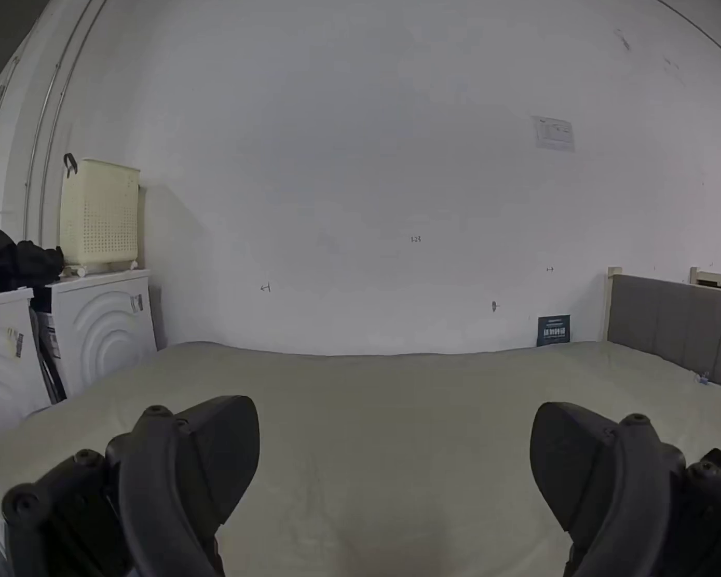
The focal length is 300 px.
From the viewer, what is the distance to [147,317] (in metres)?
1.163

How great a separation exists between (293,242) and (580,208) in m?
1.302

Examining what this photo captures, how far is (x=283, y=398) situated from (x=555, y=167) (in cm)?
140.7

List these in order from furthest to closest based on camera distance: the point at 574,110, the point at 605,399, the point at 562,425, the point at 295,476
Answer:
1. the point at 574,110
2. the point at 605,399
3. the point at 295,476
4. the point at 562,425

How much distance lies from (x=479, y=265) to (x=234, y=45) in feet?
5.462

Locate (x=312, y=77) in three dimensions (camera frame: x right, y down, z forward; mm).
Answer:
(-248, -948, 1103)

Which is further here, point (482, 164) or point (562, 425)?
point (482, 164)

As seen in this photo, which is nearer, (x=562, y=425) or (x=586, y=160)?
(x=562, y=425)

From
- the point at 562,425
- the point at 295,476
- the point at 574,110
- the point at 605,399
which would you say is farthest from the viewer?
the point at 574,110

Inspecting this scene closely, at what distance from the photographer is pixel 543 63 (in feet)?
3.160

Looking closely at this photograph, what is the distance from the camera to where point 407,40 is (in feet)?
3.380

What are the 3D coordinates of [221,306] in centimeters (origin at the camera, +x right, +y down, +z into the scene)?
(-64.7, 8.7, 128.2)

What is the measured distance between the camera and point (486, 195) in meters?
1.103

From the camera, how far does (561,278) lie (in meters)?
1.109

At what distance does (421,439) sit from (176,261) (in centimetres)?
133.3

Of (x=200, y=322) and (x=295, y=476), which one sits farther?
(x=200, y=322)

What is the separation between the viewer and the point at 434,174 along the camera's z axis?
1115mm

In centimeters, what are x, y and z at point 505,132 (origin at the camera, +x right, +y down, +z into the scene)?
(61.9, -68.0, 105.3)

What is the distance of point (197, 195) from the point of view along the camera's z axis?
123.1 centimetres

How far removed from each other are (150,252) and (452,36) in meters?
1.847

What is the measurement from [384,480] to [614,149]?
5.544 feet

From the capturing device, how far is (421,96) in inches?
42.15

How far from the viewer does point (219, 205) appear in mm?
1225
